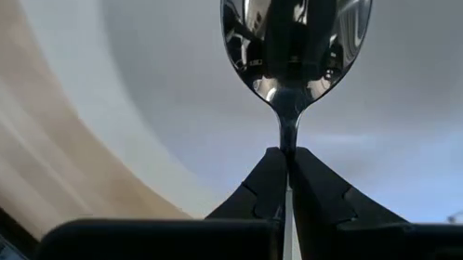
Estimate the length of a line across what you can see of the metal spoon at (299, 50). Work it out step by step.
Physical size: about 4.1 cm
Endpoints: (227, 50), (359, 50)
Size in the image = 359 - 227 = 132 px
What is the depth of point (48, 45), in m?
0.196
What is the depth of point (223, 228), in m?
0.035
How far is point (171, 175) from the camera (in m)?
0.235
